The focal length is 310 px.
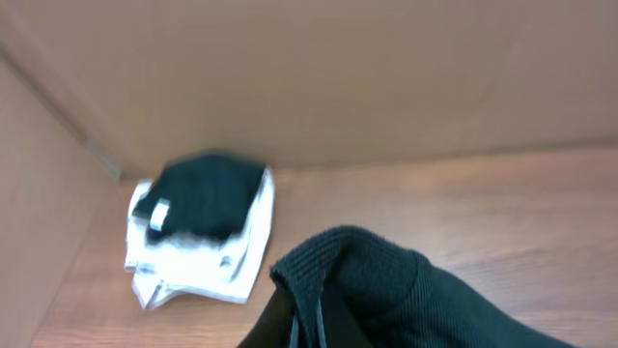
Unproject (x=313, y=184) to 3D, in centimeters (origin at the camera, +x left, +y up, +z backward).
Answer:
(-0.9, -2.3, -77.5)

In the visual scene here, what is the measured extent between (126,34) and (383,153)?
57.6 centimetres

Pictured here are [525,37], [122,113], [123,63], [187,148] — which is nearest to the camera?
[525,37]

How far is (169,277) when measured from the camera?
558 millimetres

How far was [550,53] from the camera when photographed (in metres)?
0.550

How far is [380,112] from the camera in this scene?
0.658 meters

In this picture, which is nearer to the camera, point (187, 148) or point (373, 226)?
point (373, 226)

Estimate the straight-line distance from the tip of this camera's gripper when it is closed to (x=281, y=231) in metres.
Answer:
0.615

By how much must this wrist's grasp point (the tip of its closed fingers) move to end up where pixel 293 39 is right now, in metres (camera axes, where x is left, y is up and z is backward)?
(0.026, 0.258, -0.422)

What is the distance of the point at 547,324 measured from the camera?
53.0 cm

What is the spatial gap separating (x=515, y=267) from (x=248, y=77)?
2.035 feet

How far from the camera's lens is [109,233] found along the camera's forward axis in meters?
0.748

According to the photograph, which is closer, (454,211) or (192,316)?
(192,316)

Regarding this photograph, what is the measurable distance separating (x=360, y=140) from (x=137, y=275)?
1.758ft

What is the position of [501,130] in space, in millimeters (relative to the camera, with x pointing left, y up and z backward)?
(-438, 102, -711)

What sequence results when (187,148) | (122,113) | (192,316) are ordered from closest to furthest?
(192,316) < (122,113) < (187,148)

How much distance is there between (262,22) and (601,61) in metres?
0.611

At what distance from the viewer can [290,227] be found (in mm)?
705

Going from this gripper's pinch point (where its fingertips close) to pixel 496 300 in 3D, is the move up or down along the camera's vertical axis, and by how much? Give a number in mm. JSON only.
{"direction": "down", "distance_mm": 193}

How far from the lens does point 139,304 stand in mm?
626

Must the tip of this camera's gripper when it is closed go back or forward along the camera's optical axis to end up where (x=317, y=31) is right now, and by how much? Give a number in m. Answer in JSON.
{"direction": "forward", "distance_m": 0.410}

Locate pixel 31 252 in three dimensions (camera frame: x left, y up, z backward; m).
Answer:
(0.558, -0.156, -0.622)

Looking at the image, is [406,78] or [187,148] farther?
[187,148]

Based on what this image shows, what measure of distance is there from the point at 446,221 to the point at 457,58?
1.084ft

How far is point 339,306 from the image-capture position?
70mm

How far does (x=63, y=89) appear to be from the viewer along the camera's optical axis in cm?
61.6

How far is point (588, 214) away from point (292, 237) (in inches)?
24.57
